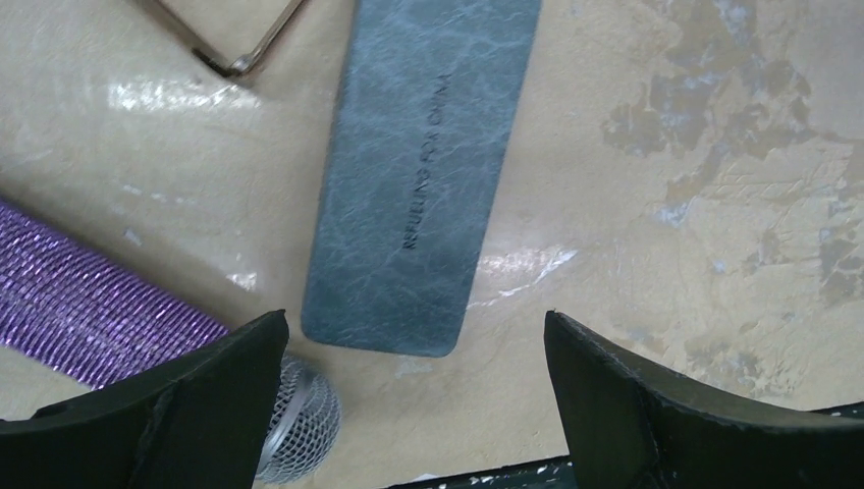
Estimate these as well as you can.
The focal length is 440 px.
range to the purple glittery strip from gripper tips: 115 mm
